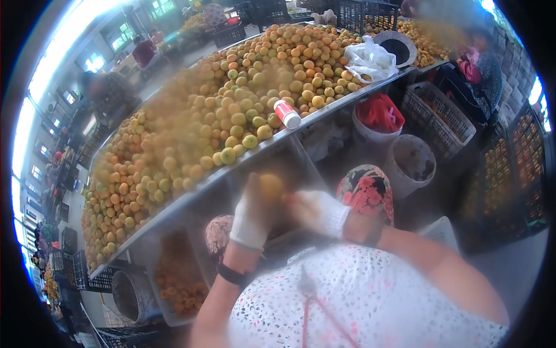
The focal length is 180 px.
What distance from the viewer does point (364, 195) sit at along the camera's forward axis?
39.2cm

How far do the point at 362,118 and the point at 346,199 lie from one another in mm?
600

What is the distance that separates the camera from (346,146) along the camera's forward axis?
3.215 ft

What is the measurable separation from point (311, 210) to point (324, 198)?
0.033 m

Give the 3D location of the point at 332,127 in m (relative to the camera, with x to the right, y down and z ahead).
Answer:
(0.269, -0.276, 0.944)

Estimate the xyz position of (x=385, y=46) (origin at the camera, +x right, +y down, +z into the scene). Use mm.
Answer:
(492, -630, 582)

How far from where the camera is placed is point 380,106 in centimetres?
71.8

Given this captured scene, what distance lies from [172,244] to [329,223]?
0.866 meters

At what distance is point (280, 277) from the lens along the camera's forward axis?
248mm

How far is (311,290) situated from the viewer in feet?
0.663

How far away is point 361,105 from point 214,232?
876 millimetres

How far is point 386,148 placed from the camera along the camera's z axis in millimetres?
763

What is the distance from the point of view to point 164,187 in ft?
1.710

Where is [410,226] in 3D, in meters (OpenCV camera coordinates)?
(0.651, 0.255, 0.720)

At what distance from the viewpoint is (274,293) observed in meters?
0.211

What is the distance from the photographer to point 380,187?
382 millimetres
